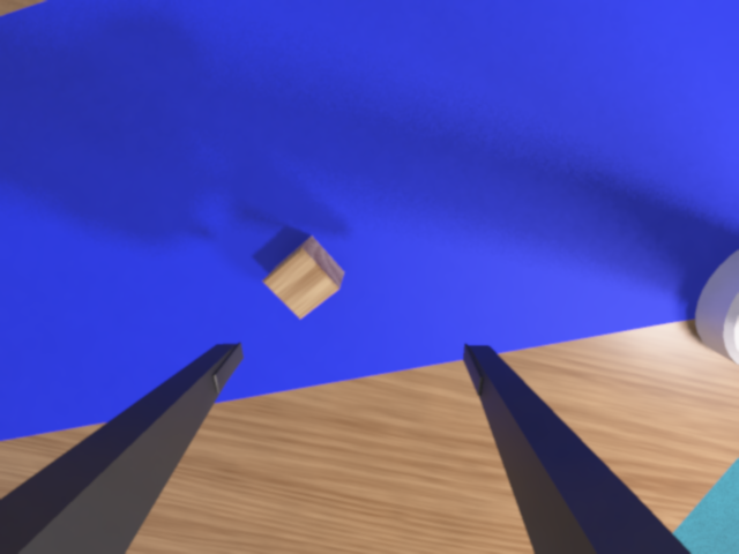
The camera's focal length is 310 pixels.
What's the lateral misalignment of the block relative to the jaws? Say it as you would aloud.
three centimetres to the left
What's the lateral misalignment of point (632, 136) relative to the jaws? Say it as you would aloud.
fourteen centimetres to the right
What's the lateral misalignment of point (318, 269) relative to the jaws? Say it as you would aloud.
two centimetres to the left
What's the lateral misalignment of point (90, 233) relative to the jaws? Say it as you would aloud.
seventeen centimetres to the left
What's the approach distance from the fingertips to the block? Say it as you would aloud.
six centimetres
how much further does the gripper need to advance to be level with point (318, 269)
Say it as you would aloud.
seven centimetres
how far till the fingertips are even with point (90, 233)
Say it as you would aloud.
nine centimetres
